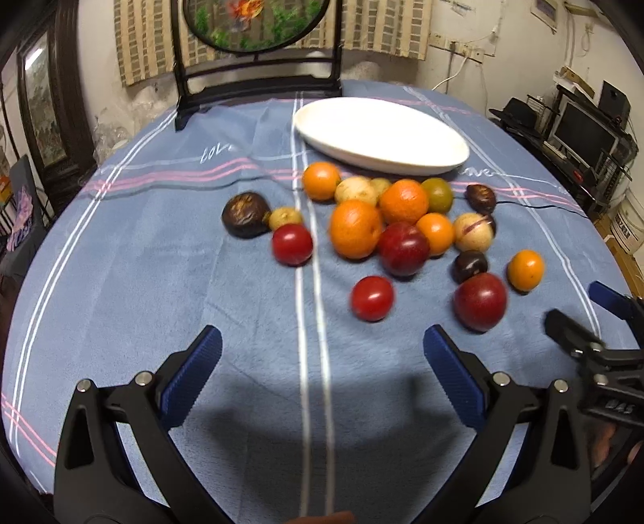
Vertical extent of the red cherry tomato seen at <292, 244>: 0.9 inches.
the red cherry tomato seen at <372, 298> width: 1.1 inches.
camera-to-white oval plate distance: 13.4 inches.
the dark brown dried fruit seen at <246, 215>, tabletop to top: 0.8 inches.
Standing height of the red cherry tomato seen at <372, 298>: 0.9 inches.
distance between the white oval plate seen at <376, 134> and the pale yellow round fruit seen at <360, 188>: 7.7 inches.
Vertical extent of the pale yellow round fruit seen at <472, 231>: 1.3 inches.
